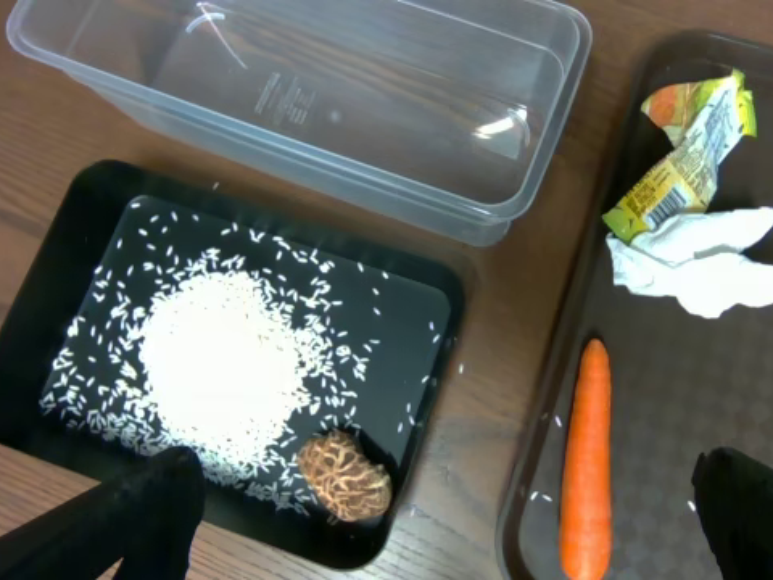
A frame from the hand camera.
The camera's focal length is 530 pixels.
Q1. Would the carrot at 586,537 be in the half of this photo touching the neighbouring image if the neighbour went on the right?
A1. Yes

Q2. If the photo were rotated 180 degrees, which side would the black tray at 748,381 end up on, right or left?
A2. Left

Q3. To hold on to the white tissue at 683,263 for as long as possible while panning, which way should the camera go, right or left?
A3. Right

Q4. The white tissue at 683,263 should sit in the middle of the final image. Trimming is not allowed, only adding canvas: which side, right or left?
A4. Right

